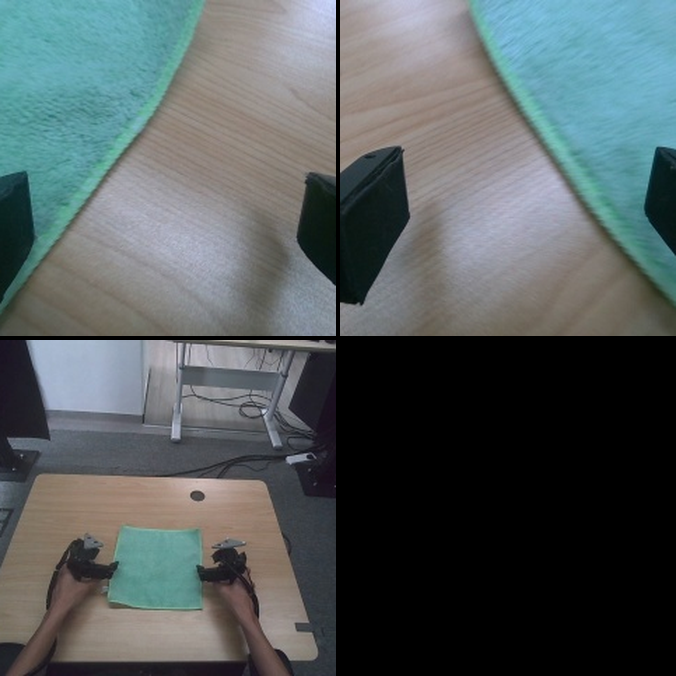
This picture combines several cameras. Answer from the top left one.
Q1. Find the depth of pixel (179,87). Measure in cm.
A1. 13.5 cm.

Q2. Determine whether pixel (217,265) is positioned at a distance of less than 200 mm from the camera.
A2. Yes.

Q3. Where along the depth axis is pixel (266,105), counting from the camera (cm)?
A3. 13.6 cm.

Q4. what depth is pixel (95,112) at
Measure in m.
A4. 0.122 m.

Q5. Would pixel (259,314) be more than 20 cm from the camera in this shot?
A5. No.

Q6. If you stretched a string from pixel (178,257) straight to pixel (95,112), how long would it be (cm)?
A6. 6.5 cm.

